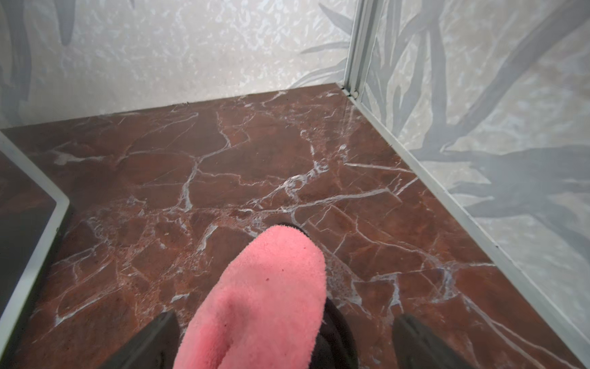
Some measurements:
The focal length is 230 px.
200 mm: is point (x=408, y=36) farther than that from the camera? yes
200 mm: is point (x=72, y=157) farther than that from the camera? yes
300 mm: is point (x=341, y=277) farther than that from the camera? no
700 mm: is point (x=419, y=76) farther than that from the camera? no
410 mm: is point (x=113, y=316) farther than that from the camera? no
